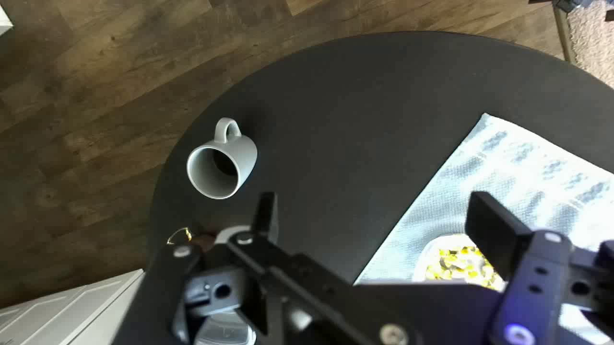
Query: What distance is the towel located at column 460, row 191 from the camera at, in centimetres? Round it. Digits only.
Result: 57
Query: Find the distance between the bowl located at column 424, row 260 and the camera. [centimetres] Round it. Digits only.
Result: 61
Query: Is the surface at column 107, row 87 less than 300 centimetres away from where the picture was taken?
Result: Yes
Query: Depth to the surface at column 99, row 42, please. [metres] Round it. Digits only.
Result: 1.46
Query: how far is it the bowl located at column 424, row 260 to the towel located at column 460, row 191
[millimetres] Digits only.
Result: 136
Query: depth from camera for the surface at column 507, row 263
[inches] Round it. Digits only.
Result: 5
